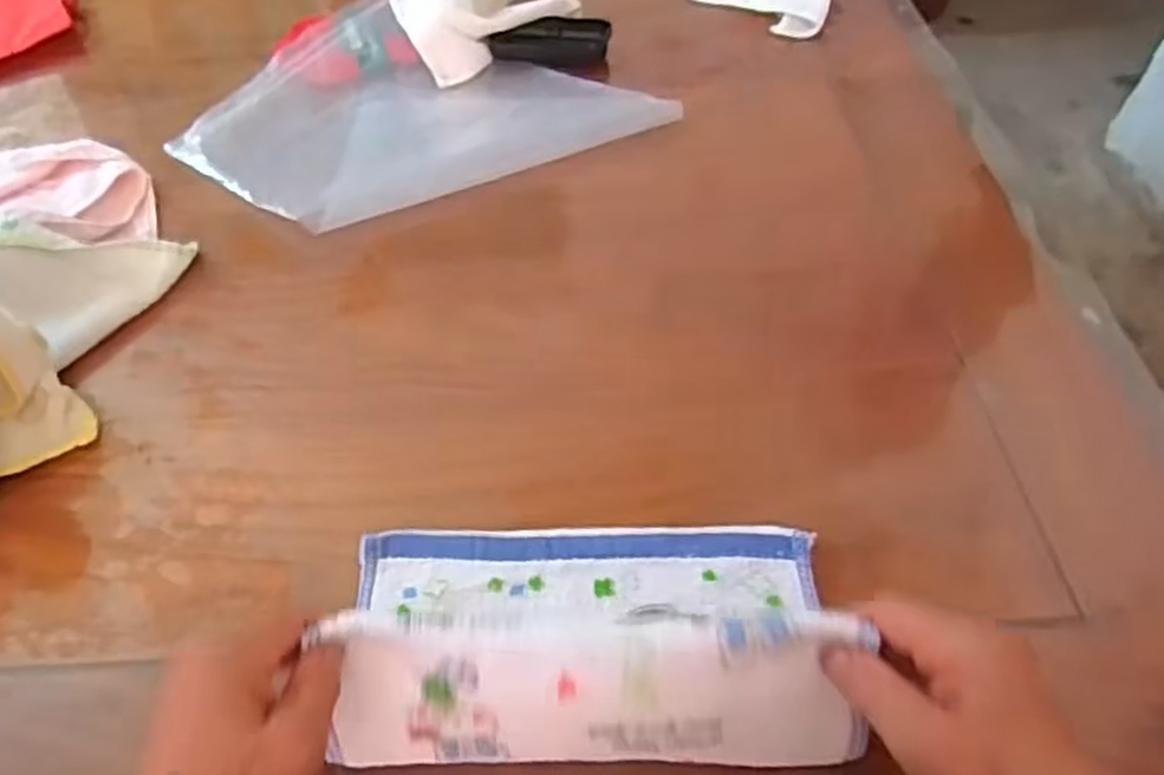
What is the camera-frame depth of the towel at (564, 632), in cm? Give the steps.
Edges: (332, 719), (864, 722)
True span parallel to the image plane ≈ 26.5 cm
Span in pixels = √((864 - 332)² + (722 - 719)²) = 532 px
Focal length ≈ 870 px
Distance = focal length · true span / span in pixels = 870 · 26.5 / 532 = 43.3 cm
